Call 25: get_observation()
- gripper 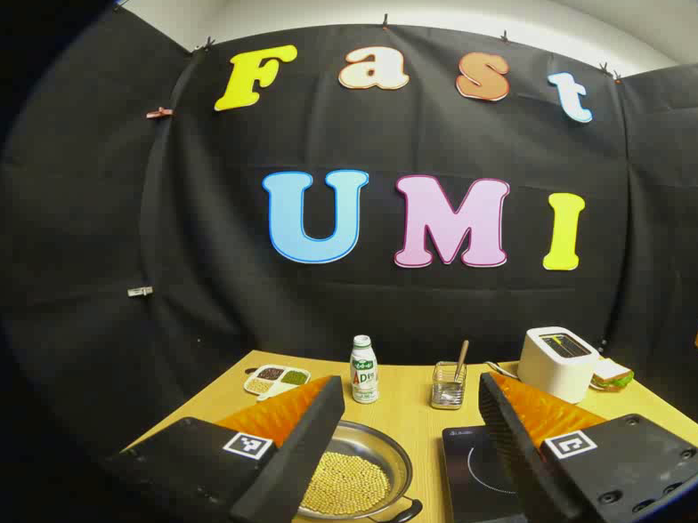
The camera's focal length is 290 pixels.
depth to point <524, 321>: 813 mm
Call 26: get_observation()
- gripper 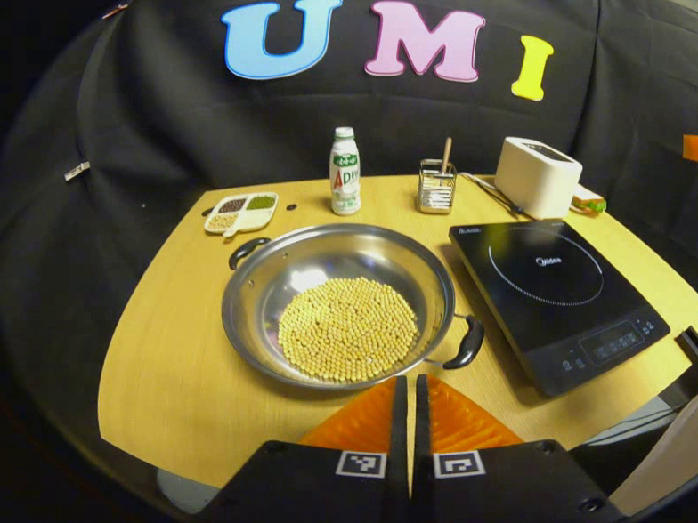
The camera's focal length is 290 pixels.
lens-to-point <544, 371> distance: 231 mm
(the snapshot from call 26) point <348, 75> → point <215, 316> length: 746 mm
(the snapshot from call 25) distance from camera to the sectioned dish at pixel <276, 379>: 714 mm
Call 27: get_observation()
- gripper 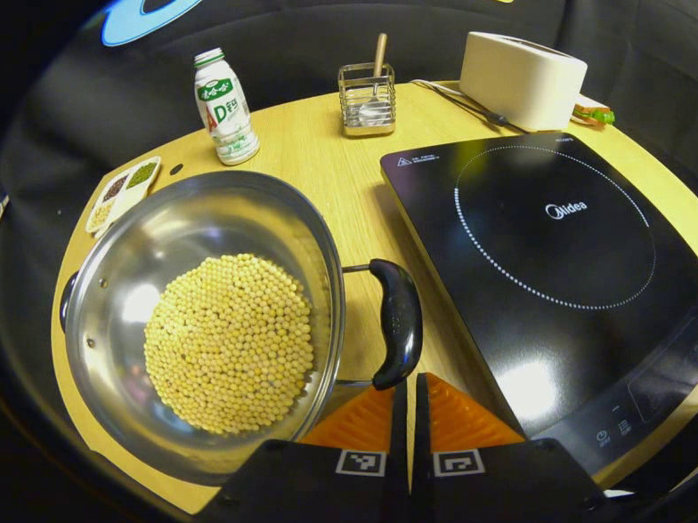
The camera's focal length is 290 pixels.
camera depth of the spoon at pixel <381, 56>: 326 mm
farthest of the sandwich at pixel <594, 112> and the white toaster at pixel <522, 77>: the sandwich
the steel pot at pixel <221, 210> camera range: 248 mm
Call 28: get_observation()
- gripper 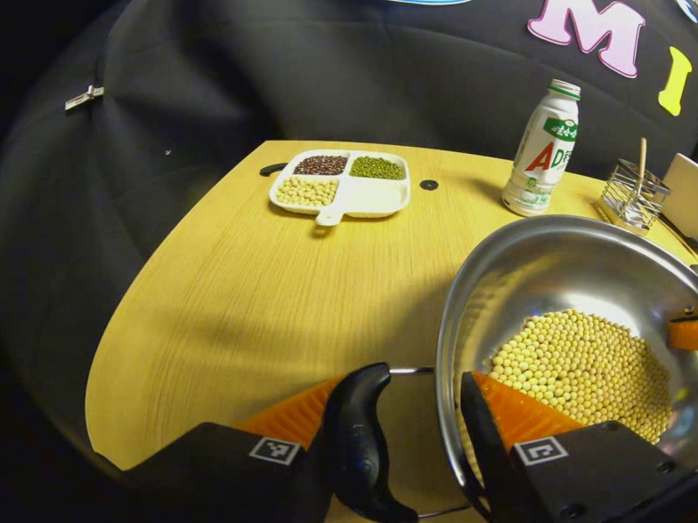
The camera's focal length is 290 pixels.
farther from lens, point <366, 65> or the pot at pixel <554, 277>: point <366, 65>
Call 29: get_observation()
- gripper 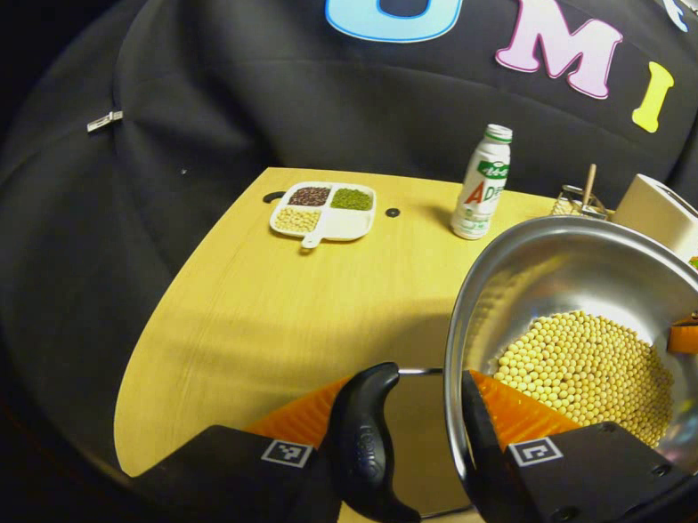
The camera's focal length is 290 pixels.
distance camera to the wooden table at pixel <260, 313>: 314 mm
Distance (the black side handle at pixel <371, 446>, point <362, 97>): 652 mm
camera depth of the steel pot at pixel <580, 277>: 181 mm
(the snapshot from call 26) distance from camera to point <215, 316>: 396 mm
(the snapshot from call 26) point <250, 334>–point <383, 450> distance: 277 mm
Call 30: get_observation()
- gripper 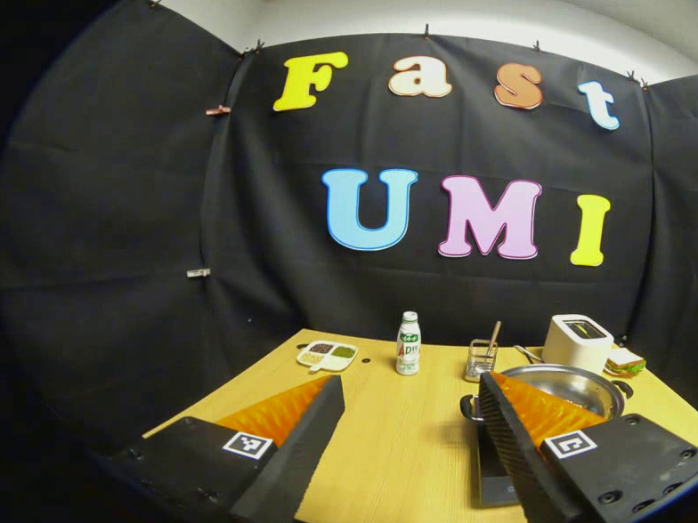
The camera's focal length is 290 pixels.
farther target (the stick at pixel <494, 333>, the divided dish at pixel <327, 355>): the divided dish
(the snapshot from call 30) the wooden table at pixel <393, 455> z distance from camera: 405 mm
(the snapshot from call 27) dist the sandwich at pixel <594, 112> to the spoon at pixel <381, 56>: 407 mm
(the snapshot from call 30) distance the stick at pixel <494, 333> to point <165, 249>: 1089 mm
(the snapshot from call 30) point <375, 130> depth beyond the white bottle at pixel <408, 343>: 224 mm
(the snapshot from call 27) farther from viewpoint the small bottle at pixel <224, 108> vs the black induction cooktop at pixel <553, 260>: the small bottle
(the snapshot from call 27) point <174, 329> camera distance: 226 mm
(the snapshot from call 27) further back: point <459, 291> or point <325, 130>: point <325, 130>
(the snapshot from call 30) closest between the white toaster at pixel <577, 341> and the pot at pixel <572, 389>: the pot
